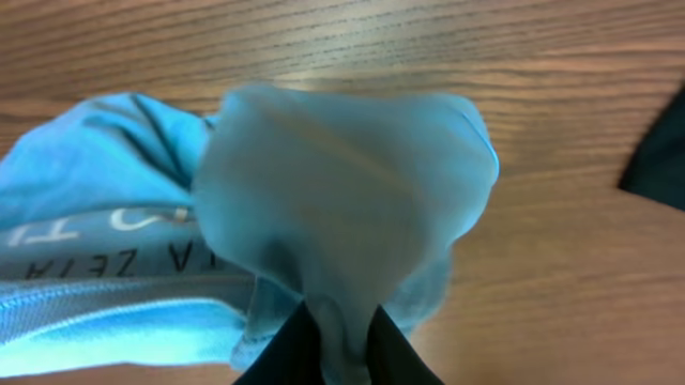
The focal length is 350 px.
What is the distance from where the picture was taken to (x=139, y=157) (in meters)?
0.229

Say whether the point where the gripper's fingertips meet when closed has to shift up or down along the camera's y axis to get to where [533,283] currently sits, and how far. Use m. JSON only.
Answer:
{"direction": "down", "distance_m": 0.038}

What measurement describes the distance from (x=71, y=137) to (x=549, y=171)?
0.332 metres

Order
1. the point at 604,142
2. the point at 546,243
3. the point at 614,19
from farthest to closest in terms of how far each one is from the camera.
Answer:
1. the point at 546,243
2. the point at 604,142
3. the point at 614,19

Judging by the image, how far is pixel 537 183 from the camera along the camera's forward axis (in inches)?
9.78

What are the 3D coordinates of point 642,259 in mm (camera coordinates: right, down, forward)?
(231, 52, 261)

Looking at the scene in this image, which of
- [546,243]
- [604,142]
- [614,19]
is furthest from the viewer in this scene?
[546,243]

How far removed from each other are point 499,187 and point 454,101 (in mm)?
72

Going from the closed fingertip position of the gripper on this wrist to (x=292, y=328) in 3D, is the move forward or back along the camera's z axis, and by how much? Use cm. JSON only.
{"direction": "back", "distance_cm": 2.2}

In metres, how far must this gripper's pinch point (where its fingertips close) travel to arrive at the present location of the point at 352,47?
0.186

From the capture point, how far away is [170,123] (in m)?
0.239

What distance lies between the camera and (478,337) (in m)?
0.286

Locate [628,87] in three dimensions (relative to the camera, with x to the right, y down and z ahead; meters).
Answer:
(0.191, -0.069, 0.227)

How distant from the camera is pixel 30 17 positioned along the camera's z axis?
0.756ft

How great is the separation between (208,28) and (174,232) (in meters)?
0.137

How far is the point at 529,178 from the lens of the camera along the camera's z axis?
0.812ft

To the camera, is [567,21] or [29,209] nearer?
[567,21]

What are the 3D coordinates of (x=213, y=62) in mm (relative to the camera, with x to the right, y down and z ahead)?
(-85, -87, 234)

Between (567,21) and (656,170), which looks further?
(656,170)

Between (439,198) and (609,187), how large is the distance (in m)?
0.130

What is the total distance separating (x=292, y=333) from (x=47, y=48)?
282mm

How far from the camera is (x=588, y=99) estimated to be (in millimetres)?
231

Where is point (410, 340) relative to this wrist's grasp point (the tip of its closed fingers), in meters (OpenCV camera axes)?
(0.060, 0.090, 0.195)

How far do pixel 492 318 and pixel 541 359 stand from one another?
2.39 inches

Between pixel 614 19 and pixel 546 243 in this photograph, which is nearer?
pixel 614 19

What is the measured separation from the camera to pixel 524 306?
0.277 m

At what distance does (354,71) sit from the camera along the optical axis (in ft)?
0.761
